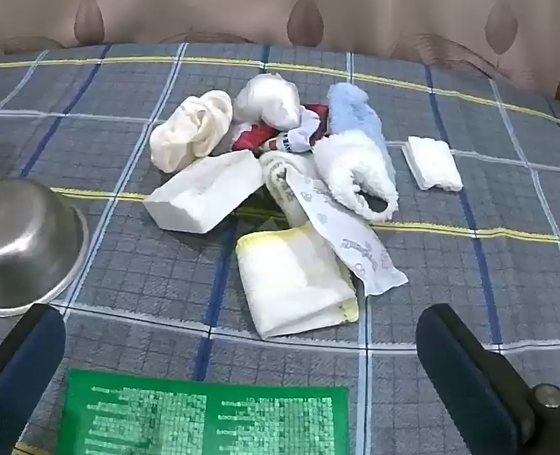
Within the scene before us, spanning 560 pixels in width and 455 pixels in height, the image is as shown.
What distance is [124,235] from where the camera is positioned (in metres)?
0.313

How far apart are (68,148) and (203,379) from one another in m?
0.269

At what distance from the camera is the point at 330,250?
0.282 meters

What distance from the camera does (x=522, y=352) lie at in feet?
0.885

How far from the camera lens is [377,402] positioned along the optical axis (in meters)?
0.245

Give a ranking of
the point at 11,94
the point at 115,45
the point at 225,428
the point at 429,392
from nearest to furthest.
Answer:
1. the point at 225,428
2. the point at 429,392
3. the point at 11,94
4. the point at 115,45

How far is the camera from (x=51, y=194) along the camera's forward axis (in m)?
0.290

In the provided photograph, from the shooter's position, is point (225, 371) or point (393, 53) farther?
point (393, 53)

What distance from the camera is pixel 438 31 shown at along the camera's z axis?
474 mm

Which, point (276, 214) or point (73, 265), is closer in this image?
point (73, 265)

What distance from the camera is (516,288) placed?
0.307 meters

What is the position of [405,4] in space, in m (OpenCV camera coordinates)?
(0.162, -0.270, 0.449)

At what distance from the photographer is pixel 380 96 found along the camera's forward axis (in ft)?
1.513

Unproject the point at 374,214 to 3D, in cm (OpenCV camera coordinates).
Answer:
(6.5, -0.8, 28.5)

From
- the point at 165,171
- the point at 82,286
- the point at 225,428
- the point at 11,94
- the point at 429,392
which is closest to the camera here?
the point at 225,428

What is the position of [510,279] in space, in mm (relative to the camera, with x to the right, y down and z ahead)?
(194, 47, 313)

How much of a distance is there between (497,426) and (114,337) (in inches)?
9.62

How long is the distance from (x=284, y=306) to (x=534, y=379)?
7.80 inches

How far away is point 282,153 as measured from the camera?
13.34 inches

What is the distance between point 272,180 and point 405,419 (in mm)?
186

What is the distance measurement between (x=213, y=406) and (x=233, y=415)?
0.010 m

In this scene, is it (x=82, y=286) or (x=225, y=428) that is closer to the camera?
(x=225, y=428)

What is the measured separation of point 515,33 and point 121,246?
0.546 metres
